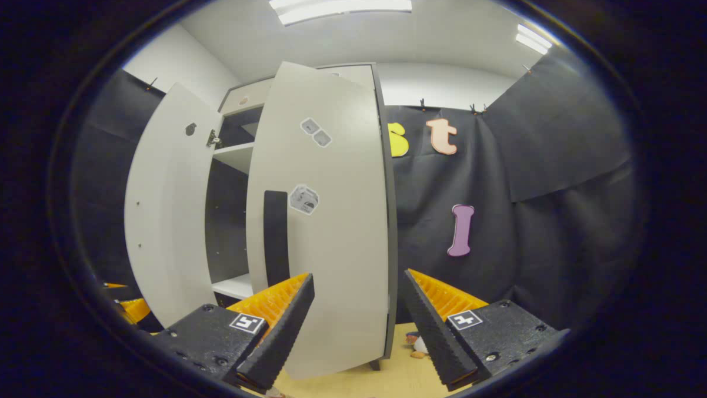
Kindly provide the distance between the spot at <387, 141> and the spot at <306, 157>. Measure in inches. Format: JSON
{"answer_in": 7.3}

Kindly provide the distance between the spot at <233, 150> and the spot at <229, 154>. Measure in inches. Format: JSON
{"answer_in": 1.4}

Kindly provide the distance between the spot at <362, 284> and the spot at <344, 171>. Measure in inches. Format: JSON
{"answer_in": 10.1}

